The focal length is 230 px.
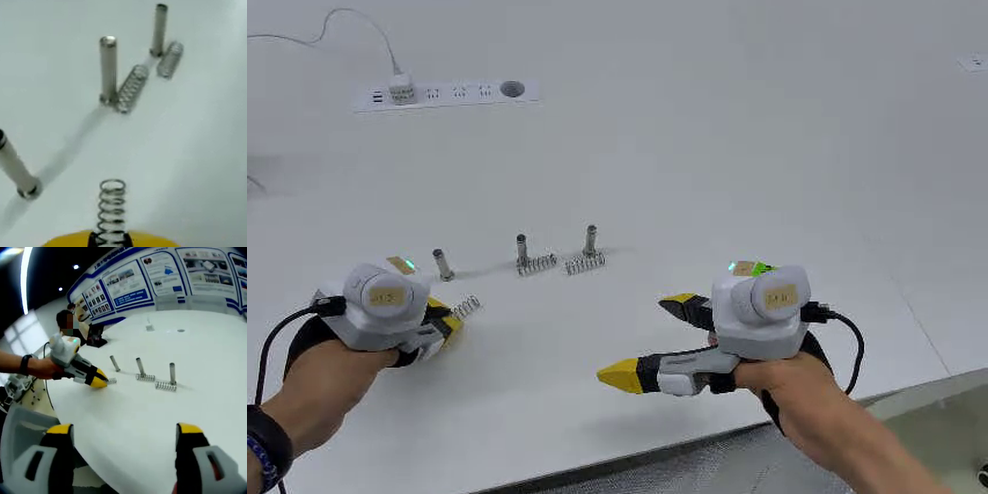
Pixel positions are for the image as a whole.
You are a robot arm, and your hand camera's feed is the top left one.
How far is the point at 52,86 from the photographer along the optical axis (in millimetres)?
197

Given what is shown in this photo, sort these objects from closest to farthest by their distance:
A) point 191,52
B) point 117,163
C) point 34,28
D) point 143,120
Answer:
point 117,163, point 143,120, point 191,52, point 34,28

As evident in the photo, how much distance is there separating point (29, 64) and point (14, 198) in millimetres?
149

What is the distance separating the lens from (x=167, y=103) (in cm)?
18.8

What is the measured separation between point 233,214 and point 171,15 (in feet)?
0.957

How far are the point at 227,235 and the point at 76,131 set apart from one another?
12.8cm

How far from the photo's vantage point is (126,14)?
30.7 cm

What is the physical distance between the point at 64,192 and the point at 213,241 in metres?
0.098

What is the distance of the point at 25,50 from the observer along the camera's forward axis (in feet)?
0.786

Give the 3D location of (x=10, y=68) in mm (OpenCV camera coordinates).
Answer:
(-121, -60, 216)

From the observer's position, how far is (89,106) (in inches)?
7.19

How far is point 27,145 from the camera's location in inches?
6.12

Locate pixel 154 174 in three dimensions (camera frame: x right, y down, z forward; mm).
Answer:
(21, 33, 146)

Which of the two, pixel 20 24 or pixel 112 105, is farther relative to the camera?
pixel 20 24

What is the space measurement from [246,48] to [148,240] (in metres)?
0.280

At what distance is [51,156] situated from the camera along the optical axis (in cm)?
15.1

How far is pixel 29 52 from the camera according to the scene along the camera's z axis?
236mm

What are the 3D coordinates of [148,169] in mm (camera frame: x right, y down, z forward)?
(17, 31, 148)

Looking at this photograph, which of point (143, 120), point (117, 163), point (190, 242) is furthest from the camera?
point (143, 120)

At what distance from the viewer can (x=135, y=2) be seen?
1.126 feet

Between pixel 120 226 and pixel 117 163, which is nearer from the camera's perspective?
pixel 120 226

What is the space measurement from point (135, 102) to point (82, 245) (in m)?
0.127

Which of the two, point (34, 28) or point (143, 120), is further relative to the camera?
point (34, 28)
